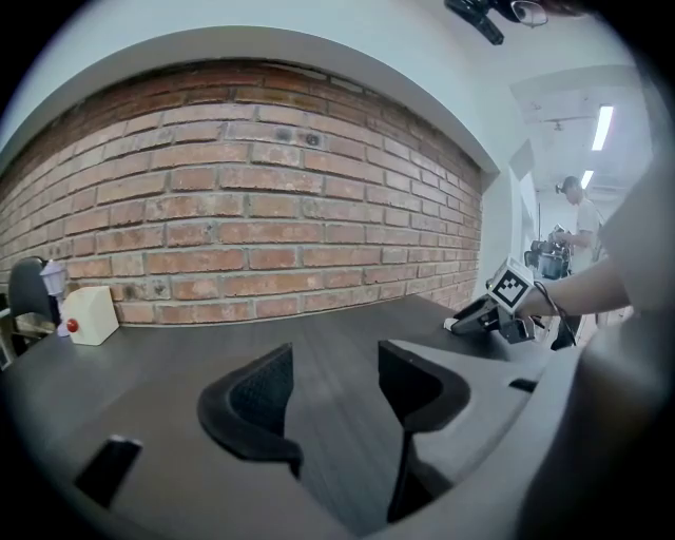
- More than 58 cm between the camera and point 211,285? Return a boolean.
- false
- Is point 420,326 more remote from the camera than point 465,236? Return a boolean.
- false
- Say the depth of point 317,254. [centimeters]
- Roughly 39.0 cm.
- From the camera, how far is point 303,242 (centimeters)?
- I'd say 37.1 cm.
- Estimate, in the real 3D scene, the distance from point 303,242 to point 422,316. [centimeters]
- Somewhere around 36.7 cm.
- Distance of point 333,141 from the lens (centimeters)?
- 35.6 cm or so.
